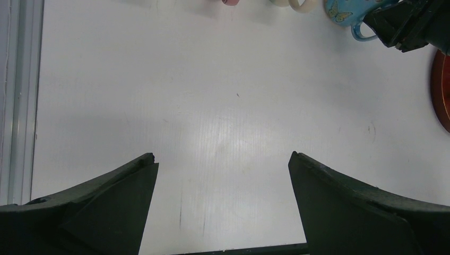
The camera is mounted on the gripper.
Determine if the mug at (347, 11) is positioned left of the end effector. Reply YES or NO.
NO.

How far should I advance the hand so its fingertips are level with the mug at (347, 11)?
0.343 m.

